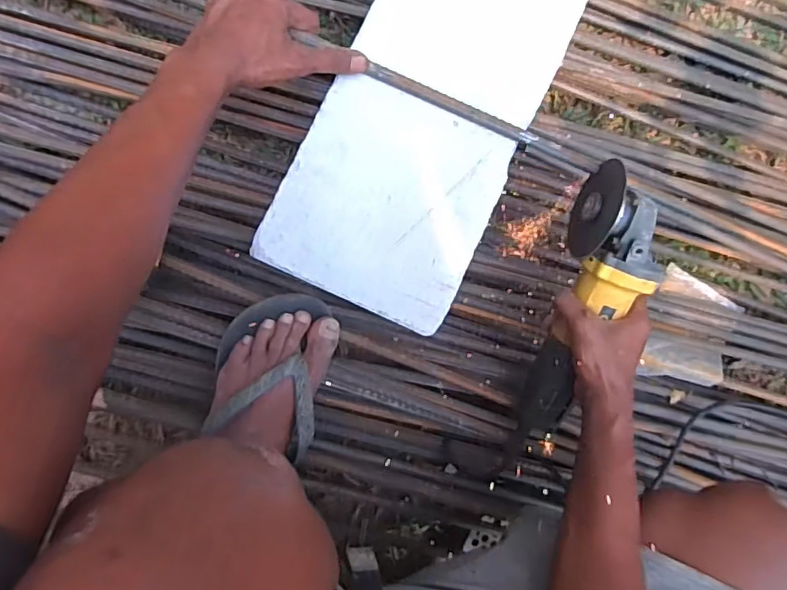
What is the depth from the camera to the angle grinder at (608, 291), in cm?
58.5
